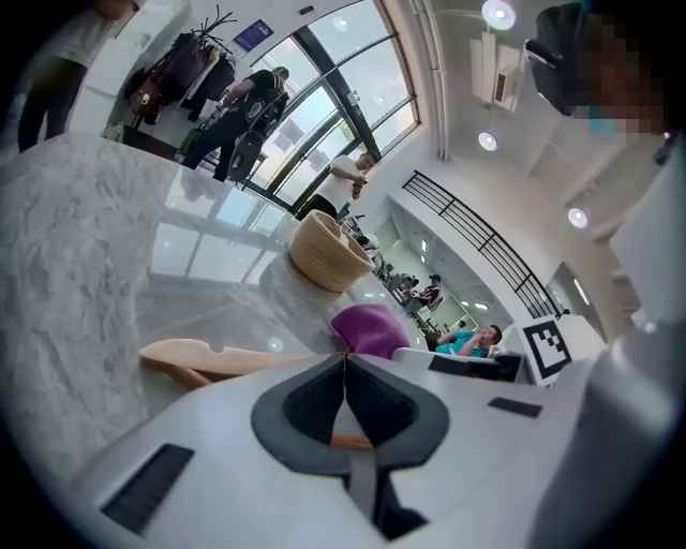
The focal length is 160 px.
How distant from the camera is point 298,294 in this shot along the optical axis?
0.237m

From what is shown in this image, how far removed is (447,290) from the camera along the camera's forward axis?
544.7 cm

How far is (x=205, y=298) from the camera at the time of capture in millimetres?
118

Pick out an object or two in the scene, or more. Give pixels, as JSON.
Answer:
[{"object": "grey marble table", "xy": [87, 246]}, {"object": "wooden hanger", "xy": [221, 356]}]

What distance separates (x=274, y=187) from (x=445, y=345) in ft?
12.995

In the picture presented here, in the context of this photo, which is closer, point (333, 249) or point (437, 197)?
point (333, 249)

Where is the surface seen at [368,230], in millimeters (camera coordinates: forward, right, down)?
(5713, 927, -1574)

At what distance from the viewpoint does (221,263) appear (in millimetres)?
162

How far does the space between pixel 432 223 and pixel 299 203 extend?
145.30 inches

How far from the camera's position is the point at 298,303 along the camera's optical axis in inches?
8.69

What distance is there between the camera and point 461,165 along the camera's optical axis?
4024 mm

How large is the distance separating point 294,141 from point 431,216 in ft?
13.271

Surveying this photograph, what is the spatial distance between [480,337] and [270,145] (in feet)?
13.707

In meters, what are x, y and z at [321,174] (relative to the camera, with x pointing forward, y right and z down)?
(3.386, -0.496, -2.293)

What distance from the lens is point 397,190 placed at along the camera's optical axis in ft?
16.023

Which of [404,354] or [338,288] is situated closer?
[404,354]

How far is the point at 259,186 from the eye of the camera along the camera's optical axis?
2.822 metres

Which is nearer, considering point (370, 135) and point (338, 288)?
point (338, 288)
